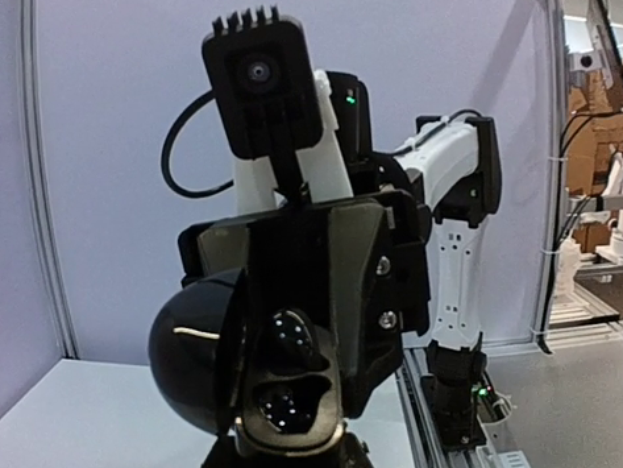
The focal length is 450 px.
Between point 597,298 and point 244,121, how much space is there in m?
1.20

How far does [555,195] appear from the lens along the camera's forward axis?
0.78 metres

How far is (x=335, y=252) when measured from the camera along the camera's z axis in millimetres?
150

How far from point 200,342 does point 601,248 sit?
5.142 feet

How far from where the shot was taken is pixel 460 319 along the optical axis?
57.6cm

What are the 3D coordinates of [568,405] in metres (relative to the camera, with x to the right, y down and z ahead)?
(0.442, 0.293, 0.648)

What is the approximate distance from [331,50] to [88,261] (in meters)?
0.64

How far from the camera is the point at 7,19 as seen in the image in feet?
2.21

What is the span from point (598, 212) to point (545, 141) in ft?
0.64

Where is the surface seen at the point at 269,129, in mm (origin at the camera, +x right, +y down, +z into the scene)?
(-16, -39, 166)

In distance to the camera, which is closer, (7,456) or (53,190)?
(7,456)

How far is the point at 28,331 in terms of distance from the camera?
2.518ft

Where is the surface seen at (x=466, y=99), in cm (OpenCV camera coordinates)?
(28.6, -24.2, 76.2)

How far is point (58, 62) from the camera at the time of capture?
0.76m

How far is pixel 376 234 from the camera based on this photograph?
15.2 centimetres

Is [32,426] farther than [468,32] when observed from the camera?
No

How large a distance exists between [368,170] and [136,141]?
2.154 feet

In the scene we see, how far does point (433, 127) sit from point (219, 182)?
0.45 meters

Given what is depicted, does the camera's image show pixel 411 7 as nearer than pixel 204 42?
No

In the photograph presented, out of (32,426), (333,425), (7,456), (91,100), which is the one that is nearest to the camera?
(333,425)

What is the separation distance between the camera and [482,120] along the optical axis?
46.4cm

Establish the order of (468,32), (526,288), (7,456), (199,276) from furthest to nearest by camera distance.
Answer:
(526,288) → (468,32) → (7,456) → (199,276)

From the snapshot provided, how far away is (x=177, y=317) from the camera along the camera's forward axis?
8.6 centimetres
